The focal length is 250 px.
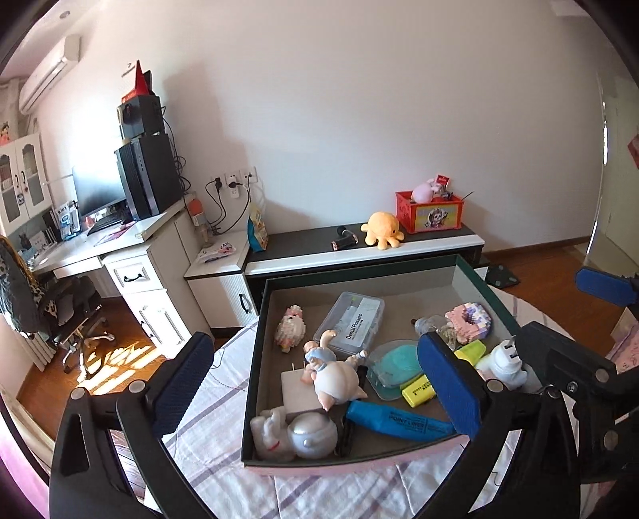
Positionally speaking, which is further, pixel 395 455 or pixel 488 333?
pixel 488 333

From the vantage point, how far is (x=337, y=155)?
3.804 ft

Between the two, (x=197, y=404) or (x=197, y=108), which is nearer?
(x=197, y=404)

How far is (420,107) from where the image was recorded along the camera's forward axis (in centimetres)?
102.6

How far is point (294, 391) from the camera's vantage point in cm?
21.0

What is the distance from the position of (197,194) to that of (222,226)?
0.231 meters

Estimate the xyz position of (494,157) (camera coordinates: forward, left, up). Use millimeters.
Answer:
(1140, -1143, 668)

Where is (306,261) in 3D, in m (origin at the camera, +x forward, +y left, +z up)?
(1.061, 0.031, 0.006)

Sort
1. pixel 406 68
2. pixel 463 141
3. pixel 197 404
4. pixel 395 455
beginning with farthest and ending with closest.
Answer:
pixel 463 141
pixel 406 68
pixel 197 404
pixel 395 455

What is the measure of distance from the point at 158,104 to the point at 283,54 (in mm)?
666

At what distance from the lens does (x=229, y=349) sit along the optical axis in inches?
11.57

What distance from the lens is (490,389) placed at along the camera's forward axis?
2.39 inches

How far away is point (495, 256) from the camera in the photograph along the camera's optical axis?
4.861 ft

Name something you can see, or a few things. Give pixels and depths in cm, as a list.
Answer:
- dental flosser case [352,324]: 26.4 cm
- white-and-pink block cat [290,327]: 27.9 cm
- blue marker [399,421]: 16.8 cm
- dark green box [359,276]: 32.5 cm

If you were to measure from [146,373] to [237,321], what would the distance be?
2.129 ft

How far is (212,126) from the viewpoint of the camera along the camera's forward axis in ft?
3.403

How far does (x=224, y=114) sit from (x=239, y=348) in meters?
1.171

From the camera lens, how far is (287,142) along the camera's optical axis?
3.659 feet
